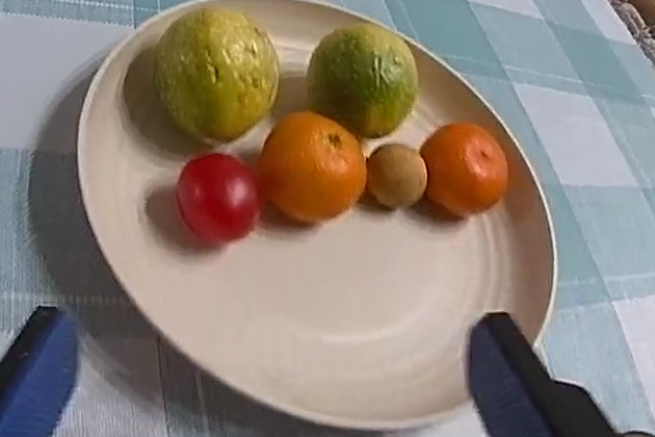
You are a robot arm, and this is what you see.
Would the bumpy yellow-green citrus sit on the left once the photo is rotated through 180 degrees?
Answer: no
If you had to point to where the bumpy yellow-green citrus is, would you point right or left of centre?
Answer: left
